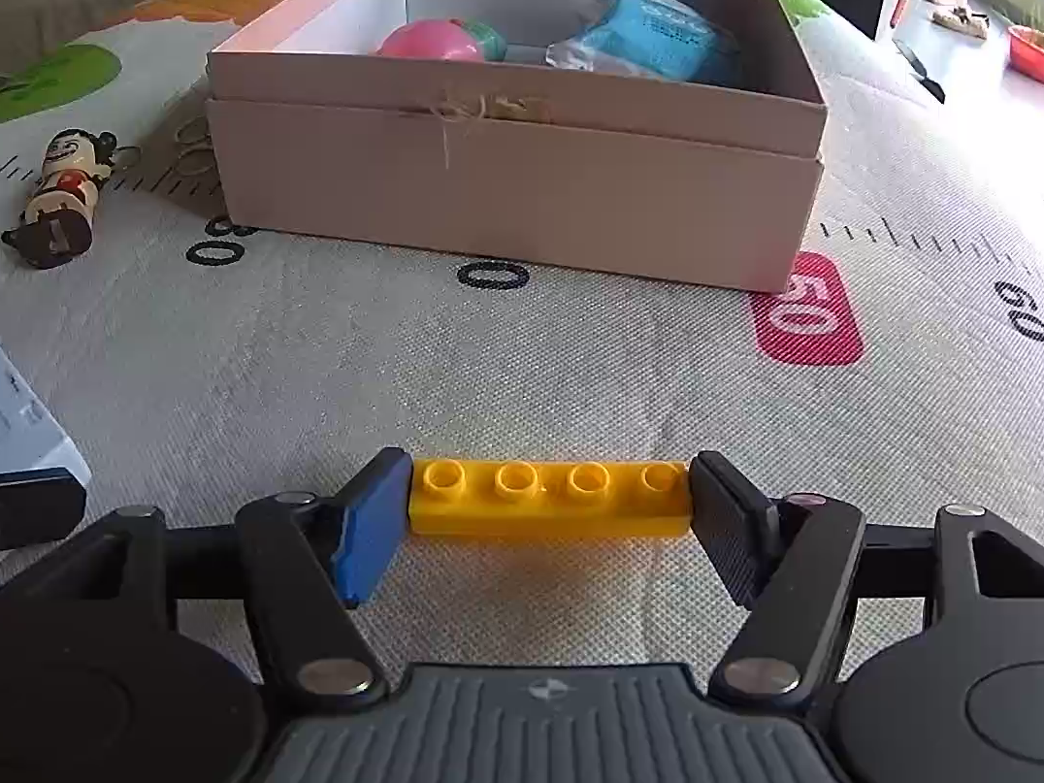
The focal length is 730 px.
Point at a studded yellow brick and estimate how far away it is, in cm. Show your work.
Location: (547, 496)
Opposite edges: (550, 542), (551, 462)
Size in the image = √((551 − 550)² + (542 − 462)²) = 80 px
True size ≈ 1.5 cm
Depth = focal length × true size ÷ size in the image = 730 × 1.5 ÷ 80 = 13.7 cm
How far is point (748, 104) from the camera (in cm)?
19.4
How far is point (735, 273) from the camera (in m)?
0.229
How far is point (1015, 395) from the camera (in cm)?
20.2
